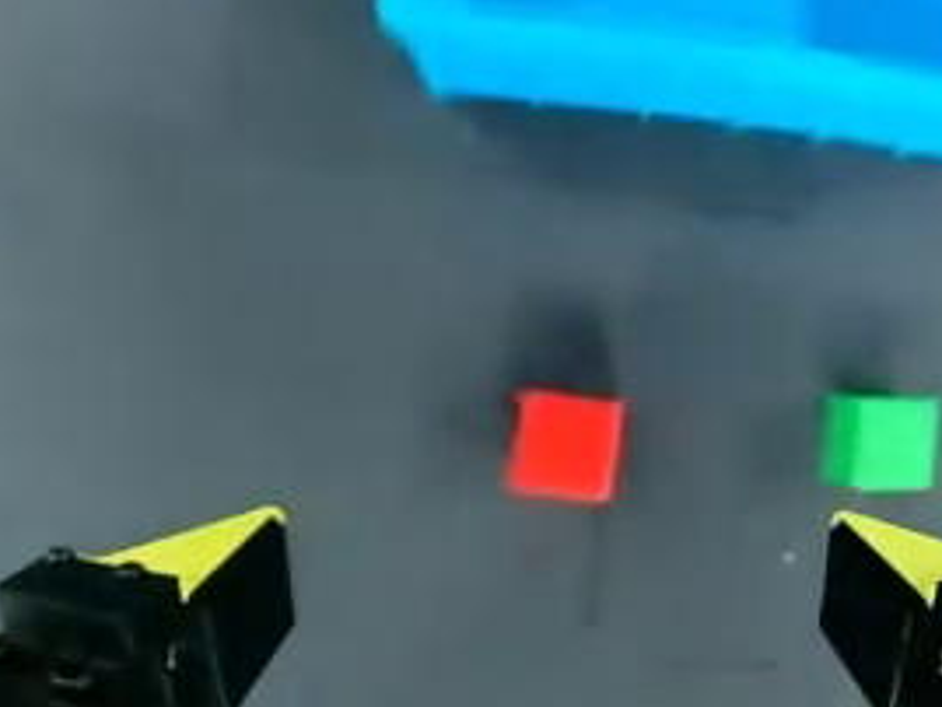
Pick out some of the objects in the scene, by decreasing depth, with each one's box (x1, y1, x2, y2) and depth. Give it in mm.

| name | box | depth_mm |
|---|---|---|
| green cube | [823, 392, 942, 494] | 217 |
| red cube | [504, 388, 623, 504] | 215 |

